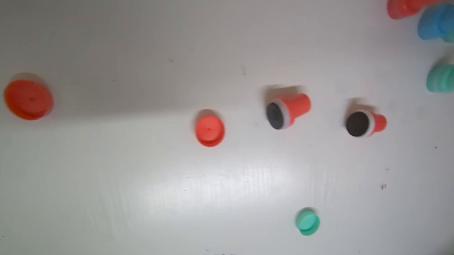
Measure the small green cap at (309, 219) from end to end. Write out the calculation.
Actual size ≈ 2.5 cm
Edges: (298, 229), (316, 214)
Size in the image = √((316 - 298)² + (229 - 214)²) = 23 px
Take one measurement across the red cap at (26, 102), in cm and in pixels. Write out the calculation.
Actual size ≈ 2.6 cm
Edges: (23, 118), (32, 81)
Size in the image = √((32 - 23)² + (118 - 81)²) = 38 px
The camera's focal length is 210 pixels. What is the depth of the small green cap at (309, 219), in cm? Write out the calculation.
Depth = focal length · actual size / size in the image = 210 · 2.5 / 23 = 22.8 cm
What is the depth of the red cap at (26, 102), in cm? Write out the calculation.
Depth = focal length · actual size / size in the image = 210 · 2.6 / 38 = 14.4 cm
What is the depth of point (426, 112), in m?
0.232
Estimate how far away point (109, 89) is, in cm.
16.1
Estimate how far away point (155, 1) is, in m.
0.152
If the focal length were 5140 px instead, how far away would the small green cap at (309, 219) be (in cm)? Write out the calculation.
Depth = focal length · actual size / size in the image = 5140 · 2.5 / 23 = 558.7 cm
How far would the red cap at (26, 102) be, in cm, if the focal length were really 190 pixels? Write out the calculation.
Depth = focal length · actual size / size in the image = 190 · 2.6 / 38 = 13.0 cm
